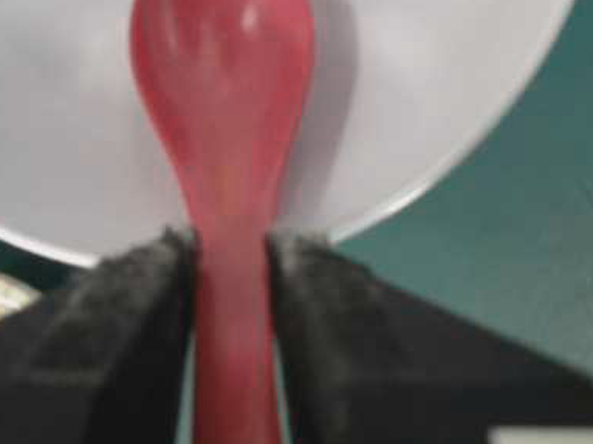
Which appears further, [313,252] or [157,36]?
[157,36]

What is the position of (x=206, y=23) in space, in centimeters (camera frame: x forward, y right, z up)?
(17.8, -1.6, 3.5)

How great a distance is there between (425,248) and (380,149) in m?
0.071

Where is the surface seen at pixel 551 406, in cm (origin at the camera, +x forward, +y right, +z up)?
(8.5, 2.1, -1.5)

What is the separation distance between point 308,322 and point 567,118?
14.4 centimetres

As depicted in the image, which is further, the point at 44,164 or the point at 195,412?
the point at 44,164

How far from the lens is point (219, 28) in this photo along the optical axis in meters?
0.177

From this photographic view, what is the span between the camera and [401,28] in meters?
0.195

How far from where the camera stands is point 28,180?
0.188 meters

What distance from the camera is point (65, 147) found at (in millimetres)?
194

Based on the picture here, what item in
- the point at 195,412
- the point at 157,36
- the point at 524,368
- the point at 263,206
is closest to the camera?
the point at 524,368

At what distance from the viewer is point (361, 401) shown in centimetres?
8.6

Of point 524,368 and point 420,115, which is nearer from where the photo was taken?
point 524,368

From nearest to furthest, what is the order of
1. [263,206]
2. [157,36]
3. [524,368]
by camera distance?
[524,368], [263,206], [157,36]

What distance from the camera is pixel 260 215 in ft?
0.500

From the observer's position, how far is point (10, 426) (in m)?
0.079

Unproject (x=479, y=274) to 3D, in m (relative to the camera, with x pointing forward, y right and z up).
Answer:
(0.248, 0.045, -0.013)

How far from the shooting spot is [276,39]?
177 millimetres

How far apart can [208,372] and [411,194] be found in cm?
5.6

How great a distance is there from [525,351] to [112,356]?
39 millimetres

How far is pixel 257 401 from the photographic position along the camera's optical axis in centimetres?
13.1

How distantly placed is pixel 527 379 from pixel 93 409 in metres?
0.038

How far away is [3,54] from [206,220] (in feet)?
0.254
